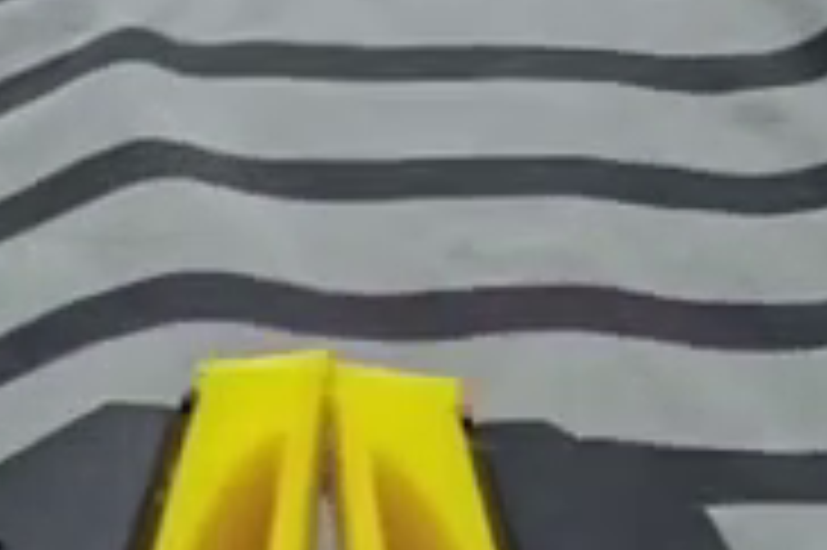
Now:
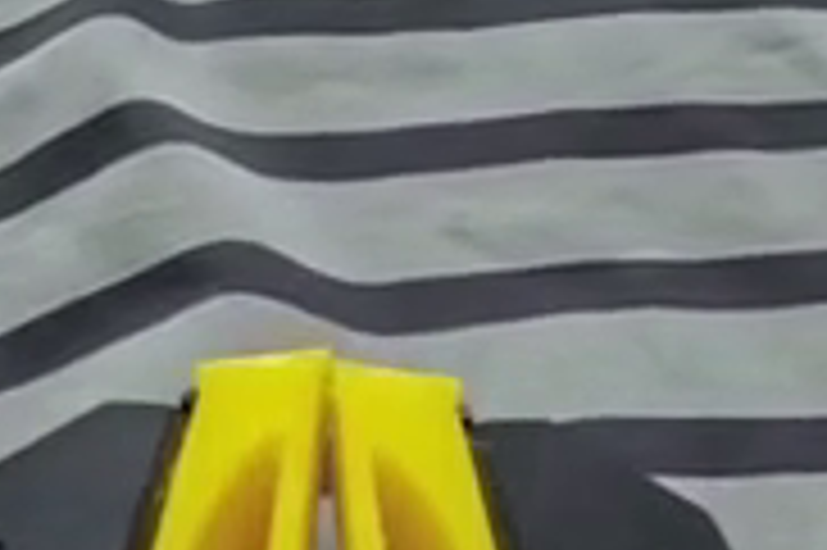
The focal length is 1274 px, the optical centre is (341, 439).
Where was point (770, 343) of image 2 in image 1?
[734, 406]
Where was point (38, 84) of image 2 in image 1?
[54, 121]
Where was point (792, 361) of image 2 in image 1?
[755, 423]
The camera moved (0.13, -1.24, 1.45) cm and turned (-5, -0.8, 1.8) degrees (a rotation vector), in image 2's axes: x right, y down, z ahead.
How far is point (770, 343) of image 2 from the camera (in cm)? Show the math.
Same point in image 1: (734, 406)
Lens distortion: too large to triangulate
Estimated depth ≈ 22.7 cm
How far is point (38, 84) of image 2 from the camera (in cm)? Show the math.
Same point in image 1: (54, 121)
Lens distortion: too large to triangulate
Estimated depth ≈ 23.2 cm
